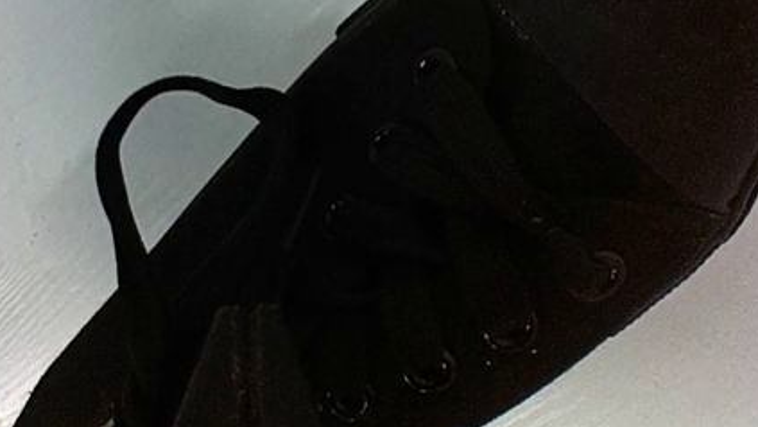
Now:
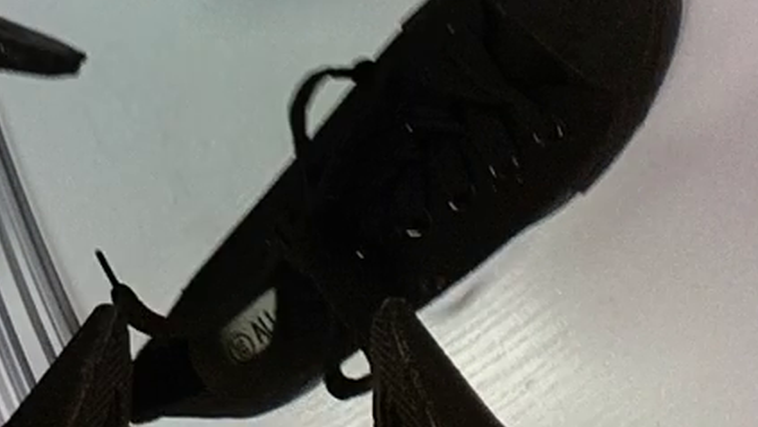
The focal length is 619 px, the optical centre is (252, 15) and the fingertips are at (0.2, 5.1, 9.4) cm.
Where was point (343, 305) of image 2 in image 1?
out of view
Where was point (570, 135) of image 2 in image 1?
[628, 279]
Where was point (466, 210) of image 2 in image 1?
[438, 391]
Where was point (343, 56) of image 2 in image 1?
[244, 59]
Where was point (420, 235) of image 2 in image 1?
[356, 421]
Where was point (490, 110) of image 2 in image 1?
[491, 231]
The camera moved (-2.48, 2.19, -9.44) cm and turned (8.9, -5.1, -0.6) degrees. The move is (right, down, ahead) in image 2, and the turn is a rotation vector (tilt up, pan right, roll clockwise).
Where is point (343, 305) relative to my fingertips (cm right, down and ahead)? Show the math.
In image 1: out of view, so can't triangulate
Estimated depth: about 17.2 cm
Right of the camera: about 2.8 cm
Down from the camera: about 8.8 cm
Offset = (right, down, depth) - fingertips = (2.8, 8.8, 17.2) - (0.2, 5.1, 9.4) = (2.6, 3.7, 7.8) cm
Between the fingers? no
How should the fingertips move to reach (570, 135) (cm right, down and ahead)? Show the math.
In image 1: (628, 279)
Lens distortion: too large to triangulate
Estimated depth: about 16.5 cm
Right of the camera: about 9.4 cm
Down from the camera: about 3.6 cm
Offset = (right, down, depth) - fingertips = (9.4, 3.6, 16.5) - (0.2, 5.1, 9.4) = (9.2, -1.5, 7.1) cm
Between the fingers? no
